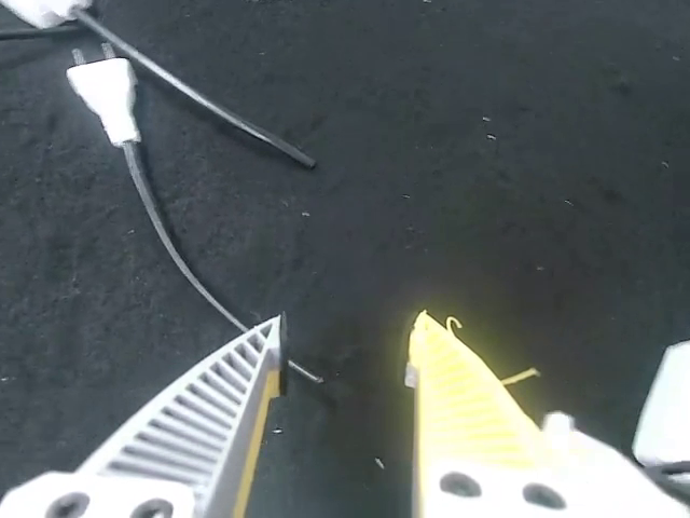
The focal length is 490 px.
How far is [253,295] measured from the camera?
0.605ft

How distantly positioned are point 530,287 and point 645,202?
7.2cm

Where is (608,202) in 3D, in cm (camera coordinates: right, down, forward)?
(12.1, -2.2, 21.6)

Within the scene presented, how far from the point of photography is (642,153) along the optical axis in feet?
0.748

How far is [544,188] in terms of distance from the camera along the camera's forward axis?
0.216 metres

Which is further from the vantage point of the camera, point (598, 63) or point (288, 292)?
point (598, 63)

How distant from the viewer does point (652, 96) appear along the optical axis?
0.243m

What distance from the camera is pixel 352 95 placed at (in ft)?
0.748

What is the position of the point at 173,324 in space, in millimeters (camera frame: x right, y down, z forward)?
(-57, 26, 177)

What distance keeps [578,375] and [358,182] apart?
0.113 meters

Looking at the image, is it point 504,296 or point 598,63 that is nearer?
point 504,296

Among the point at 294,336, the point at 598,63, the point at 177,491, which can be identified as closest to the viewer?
the point at 177,491

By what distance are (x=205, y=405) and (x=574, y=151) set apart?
7.95 inches

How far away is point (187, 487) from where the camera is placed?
0.239ft

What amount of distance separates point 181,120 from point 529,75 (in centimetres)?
16.7

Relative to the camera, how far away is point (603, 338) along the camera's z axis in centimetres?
19.1

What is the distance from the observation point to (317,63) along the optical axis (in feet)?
0.768

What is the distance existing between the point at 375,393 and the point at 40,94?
0.612 feet

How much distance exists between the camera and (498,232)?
20.5 cm

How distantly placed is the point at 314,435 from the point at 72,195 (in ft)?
0.427

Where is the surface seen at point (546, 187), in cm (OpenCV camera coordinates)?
(9.4, -2.9, 21.6)

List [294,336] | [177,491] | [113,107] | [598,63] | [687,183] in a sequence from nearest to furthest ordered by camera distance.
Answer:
[177,491]
[294,336]
[113,107]
[687,183]
[598,63]
